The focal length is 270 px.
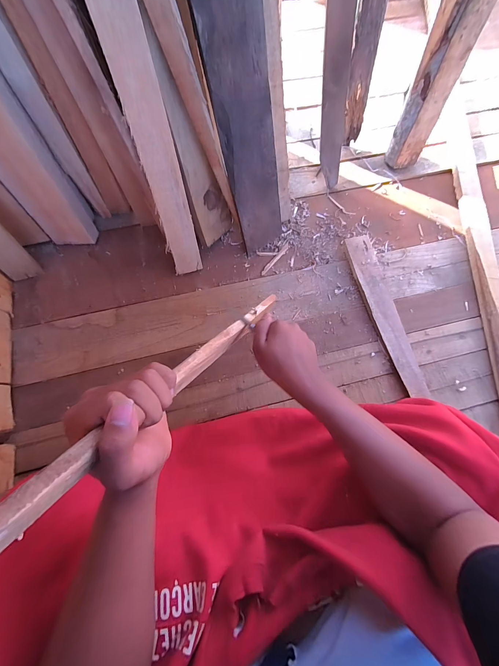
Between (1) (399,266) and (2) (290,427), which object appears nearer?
(2) (290,427)

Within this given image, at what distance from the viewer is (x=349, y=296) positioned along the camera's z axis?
61.3 centimetres

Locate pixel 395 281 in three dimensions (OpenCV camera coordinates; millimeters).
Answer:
(341, -122, 623)

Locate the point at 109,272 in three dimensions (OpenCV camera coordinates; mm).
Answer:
(-309, -138, 614)

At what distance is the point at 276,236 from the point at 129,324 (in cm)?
37.7

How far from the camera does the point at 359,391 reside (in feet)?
1.821

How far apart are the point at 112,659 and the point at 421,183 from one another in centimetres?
100.4

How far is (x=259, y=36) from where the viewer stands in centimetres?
34.5

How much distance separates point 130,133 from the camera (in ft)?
1.319

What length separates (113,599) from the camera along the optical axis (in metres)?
0.258

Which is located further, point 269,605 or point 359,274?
point 359,274

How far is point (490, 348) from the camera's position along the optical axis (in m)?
0.568

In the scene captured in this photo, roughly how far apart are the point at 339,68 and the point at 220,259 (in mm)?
423

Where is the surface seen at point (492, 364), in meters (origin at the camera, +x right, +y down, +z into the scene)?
(0.507, 0.064, 0.560)

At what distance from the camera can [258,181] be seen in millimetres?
501

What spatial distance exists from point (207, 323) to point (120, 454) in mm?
401

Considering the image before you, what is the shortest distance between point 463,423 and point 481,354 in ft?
0.884

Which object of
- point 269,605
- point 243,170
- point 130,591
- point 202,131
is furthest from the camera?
point 243,170

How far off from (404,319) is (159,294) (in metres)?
0.537

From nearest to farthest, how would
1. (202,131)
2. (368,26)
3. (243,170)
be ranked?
(202,131) → (243,170) → (368,26)

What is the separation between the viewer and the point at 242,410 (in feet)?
1.777

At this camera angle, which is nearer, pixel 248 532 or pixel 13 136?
pixel 248 532

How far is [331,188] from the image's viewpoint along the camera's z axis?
2.256ft
